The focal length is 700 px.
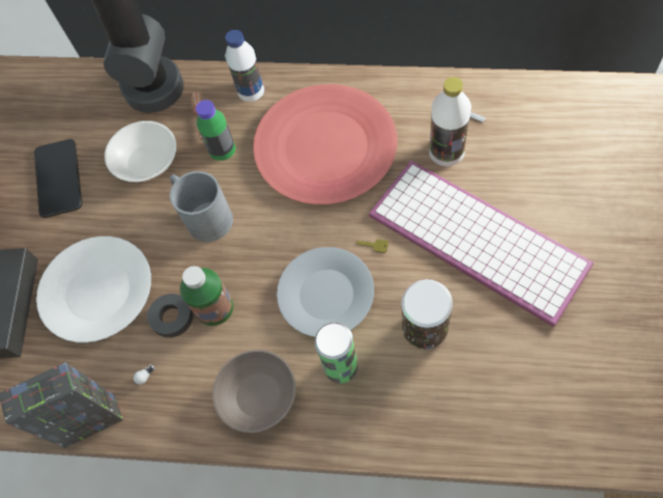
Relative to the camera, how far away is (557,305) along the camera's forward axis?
108.2 cm

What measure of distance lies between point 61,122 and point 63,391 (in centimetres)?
61.9

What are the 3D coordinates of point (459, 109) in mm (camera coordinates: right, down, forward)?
(205, -223, 1105)

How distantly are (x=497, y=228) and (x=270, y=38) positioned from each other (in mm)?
815

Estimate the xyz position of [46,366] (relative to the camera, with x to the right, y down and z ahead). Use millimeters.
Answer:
(-453, 187, 1138)

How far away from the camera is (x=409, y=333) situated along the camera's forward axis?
105.0cm

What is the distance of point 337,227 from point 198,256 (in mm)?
240

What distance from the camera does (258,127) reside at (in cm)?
128.6

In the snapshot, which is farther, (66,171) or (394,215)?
(66,171)

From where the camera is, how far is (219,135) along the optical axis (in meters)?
1.217

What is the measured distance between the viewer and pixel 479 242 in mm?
1143

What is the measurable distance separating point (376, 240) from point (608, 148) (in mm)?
450

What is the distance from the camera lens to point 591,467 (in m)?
0.988

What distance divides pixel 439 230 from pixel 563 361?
0.944 feet

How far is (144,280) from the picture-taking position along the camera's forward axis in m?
1.171

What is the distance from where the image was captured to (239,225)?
1.218 meters

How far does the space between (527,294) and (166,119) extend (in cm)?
73.8

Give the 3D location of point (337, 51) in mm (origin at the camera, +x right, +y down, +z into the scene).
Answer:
(14, -476, 1685)

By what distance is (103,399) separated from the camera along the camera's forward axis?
103.3cm
